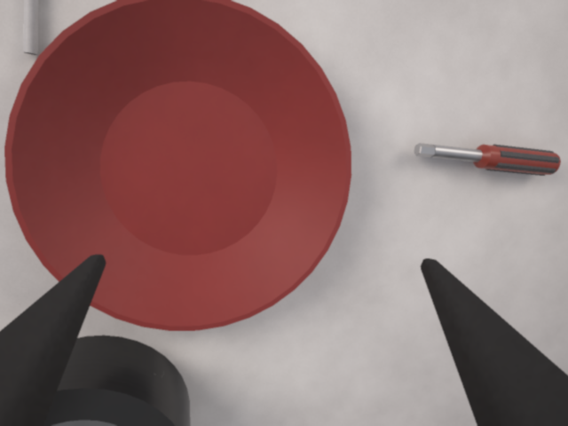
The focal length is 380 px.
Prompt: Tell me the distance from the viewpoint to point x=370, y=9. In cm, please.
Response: Relative to the camera, point x=370, y=9 sits at a depth of 22.0 cm.

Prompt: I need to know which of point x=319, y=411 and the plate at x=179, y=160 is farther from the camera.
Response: Between point x=319, y=411 and the plate at x=179, y=160, the greater distance from the camera belongs to point x=319, y=411.

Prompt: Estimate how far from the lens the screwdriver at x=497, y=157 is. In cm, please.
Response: The camera is separated from the screwdriver at x=497, y=157 by 24.4 cm.

